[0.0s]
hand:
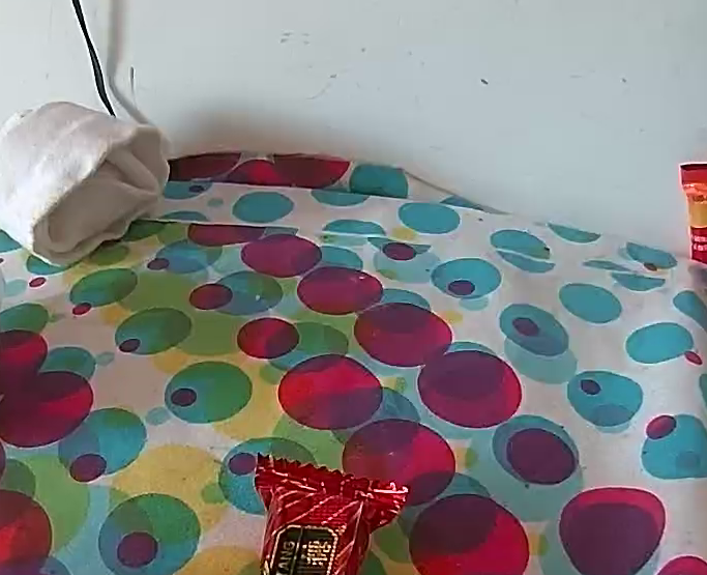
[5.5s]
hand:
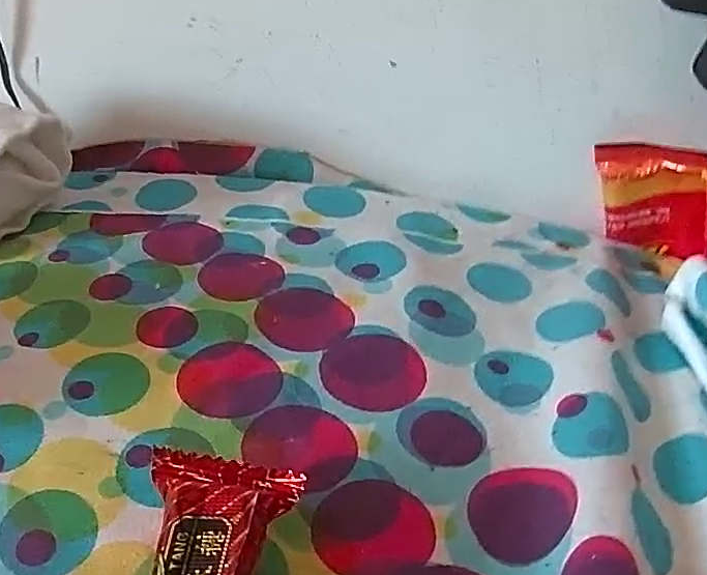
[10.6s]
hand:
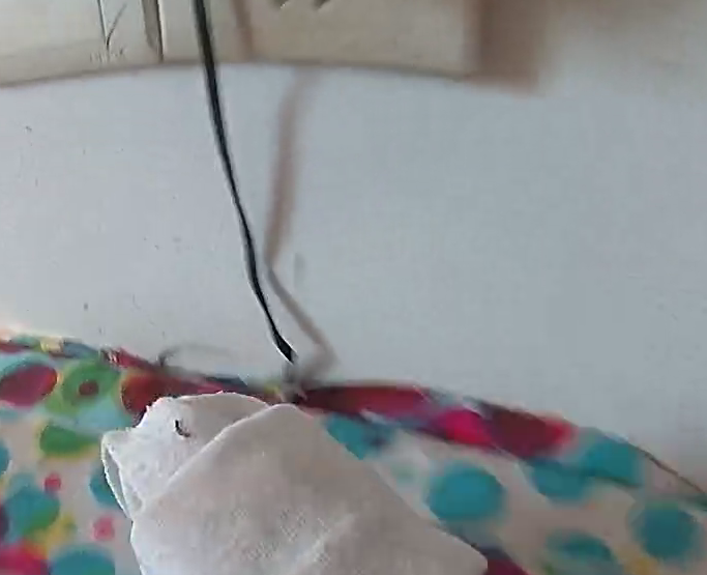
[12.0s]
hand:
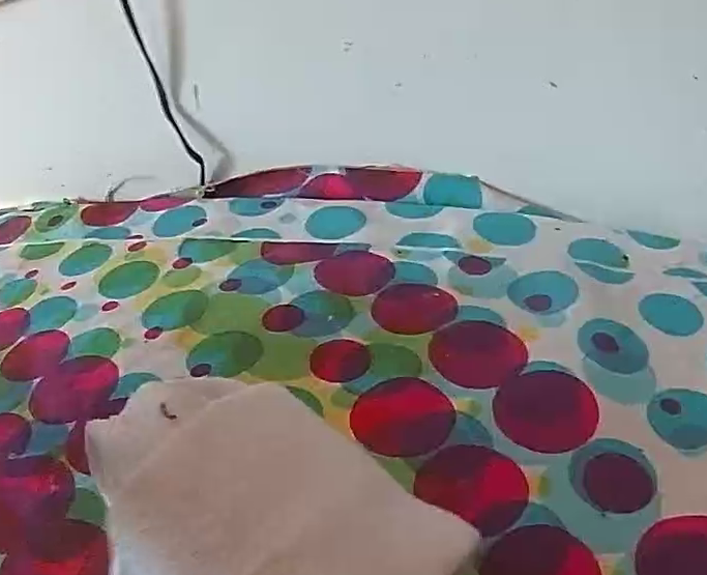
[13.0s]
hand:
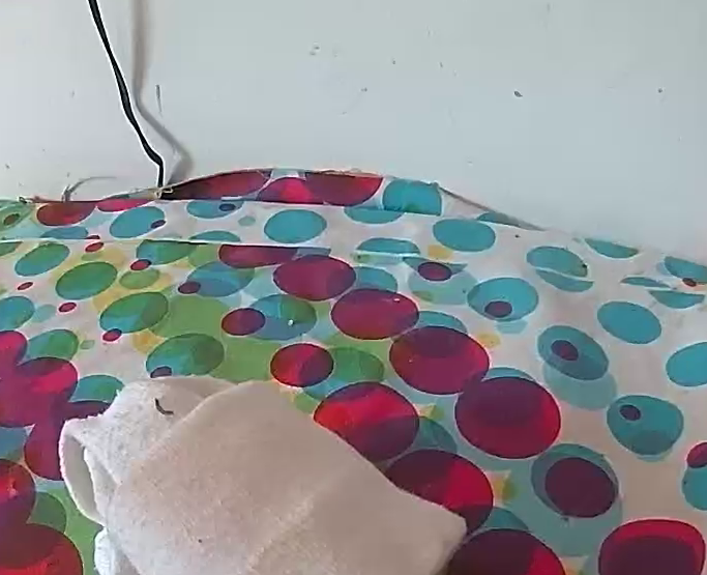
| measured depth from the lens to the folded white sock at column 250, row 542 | 9.2 cm |
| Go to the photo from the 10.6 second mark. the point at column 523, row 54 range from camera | 15.0 cm |
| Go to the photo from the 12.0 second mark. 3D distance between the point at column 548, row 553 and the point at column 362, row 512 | 6.3 cm |
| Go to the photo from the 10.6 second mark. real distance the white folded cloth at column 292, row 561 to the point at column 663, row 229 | 13.0 cm |
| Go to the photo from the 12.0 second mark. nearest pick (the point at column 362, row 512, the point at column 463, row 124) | the point at column 362, row 512 |
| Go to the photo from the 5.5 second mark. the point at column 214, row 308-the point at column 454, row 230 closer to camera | the point at column 214, row 308 |
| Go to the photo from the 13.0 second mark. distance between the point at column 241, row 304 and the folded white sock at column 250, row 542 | 13.0 cm |
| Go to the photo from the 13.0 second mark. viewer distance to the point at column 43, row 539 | 13.6 cm |
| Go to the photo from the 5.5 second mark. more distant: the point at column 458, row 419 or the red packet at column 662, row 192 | the red packet at column 662, row 192 |
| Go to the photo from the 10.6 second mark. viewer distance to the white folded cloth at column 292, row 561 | 9.0 cm |
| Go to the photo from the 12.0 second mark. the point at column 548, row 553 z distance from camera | 13.2 cm |
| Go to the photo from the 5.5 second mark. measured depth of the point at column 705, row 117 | 24.4 cm |
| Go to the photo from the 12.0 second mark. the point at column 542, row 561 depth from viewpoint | 13.0 cm |
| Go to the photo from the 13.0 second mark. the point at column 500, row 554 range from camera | 13.6 cm |
